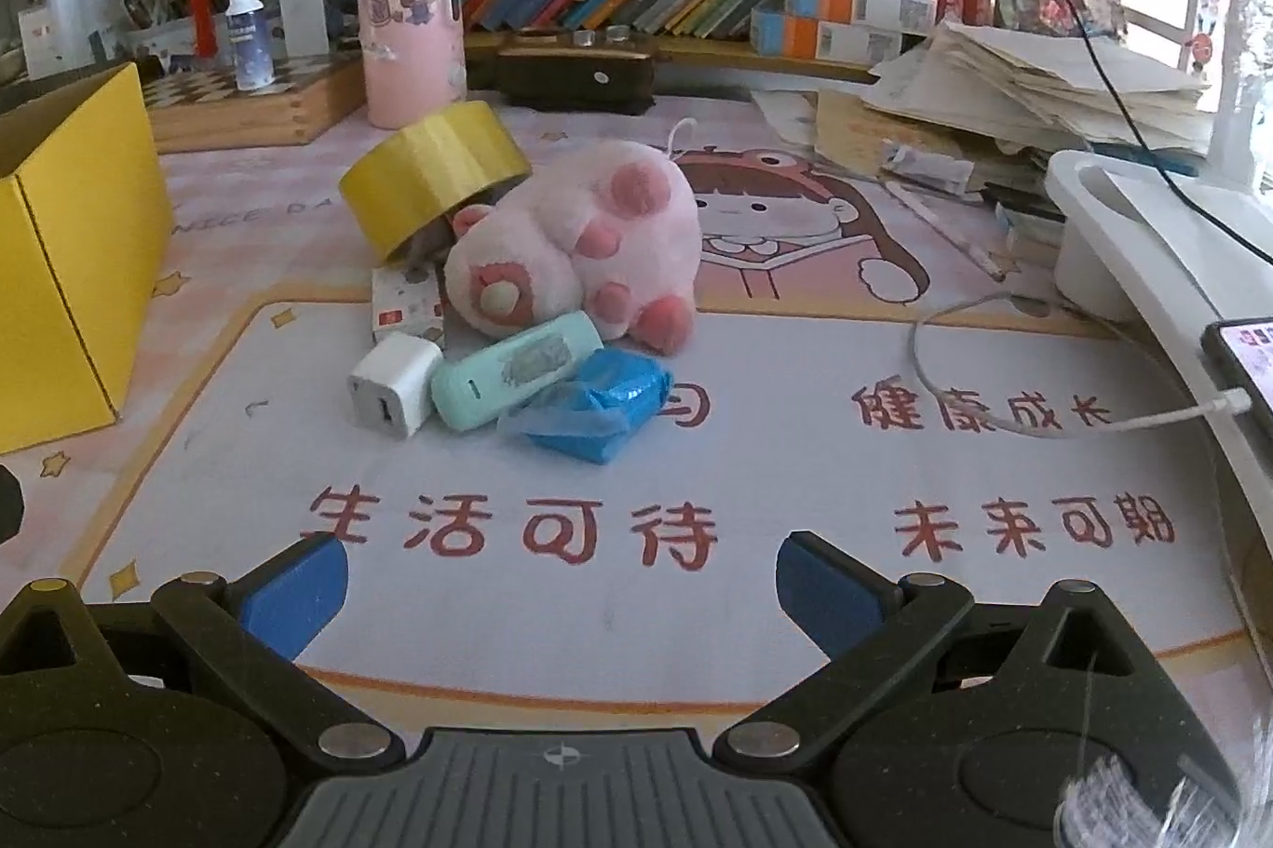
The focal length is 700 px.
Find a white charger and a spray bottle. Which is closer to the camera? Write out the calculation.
White charger: pixel (395, 385), depth ≈ 23.4 cm
Spray bottle: pixel (246, 30), depth ≈ 47.6 cm
Depths: 23.4 < 47.6
Closer: white charger
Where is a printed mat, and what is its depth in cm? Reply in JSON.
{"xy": [770, 500], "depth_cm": 22.2}
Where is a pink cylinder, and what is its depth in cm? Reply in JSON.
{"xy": [409, 25], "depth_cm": 47.6}
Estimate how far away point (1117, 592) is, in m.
0.175
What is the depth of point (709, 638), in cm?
18.3
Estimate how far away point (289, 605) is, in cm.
9.9
